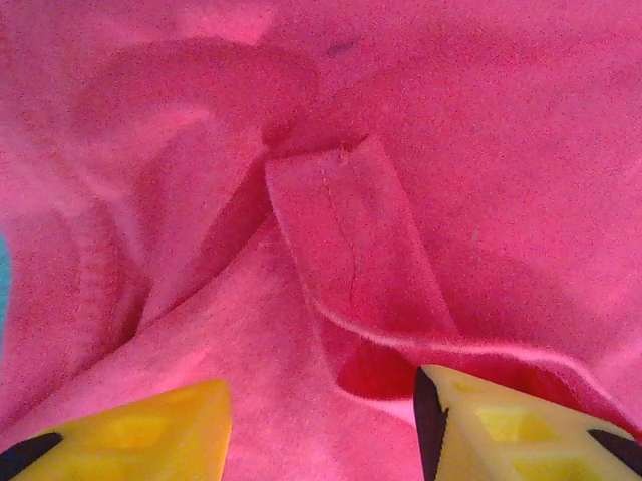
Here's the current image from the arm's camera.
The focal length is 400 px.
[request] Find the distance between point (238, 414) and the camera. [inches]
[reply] 4.9in.
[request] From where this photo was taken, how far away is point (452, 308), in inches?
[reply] 4.7in.
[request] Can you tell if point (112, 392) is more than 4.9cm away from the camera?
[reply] Yes.
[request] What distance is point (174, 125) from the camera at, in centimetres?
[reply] 10.0cm.
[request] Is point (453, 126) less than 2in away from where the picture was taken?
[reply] No.
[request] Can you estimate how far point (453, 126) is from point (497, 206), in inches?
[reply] 1.1in.
